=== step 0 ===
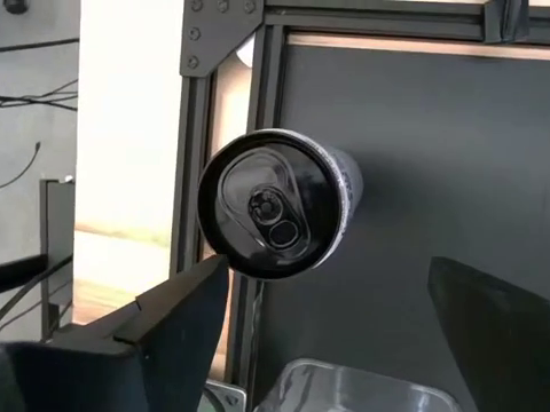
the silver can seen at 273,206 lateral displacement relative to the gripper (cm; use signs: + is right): -2
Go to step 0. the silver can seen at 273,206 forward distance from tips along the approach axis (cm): 3
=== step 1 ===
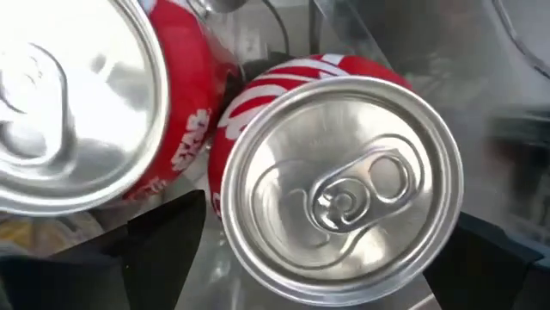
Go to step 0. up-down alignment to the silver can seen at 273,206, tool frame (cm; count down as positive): -1
